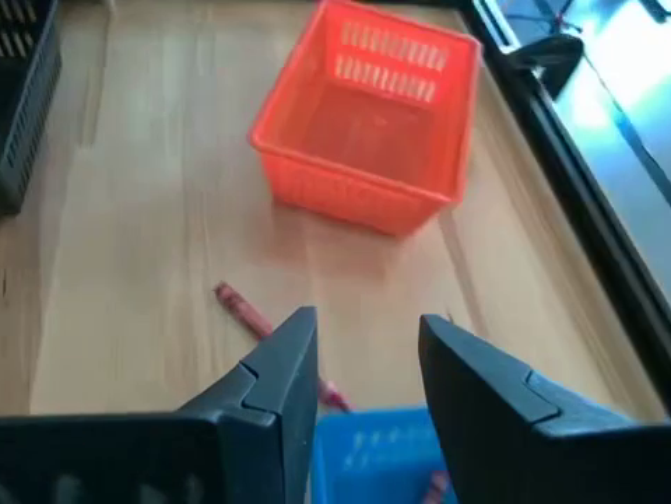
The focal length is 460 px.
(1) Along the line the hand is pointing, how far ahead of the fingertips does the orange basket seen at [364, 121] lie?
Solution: 24.4 centimeters
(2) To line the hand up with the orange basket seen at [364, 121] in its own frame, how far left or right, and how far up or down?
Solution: right by 0.8 centimeters, up by 2.9 centimeters
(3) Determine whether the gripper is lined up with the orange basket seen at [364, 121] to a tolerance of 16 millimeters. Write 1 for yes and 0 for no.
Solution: 0
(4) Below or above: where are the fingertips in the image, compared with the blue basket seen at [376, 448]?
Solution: above
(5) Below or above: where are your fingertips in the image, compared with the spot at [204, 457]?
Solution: above
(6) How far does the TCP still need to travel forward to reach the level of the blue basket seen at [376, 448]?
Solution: 4.5 centimeters
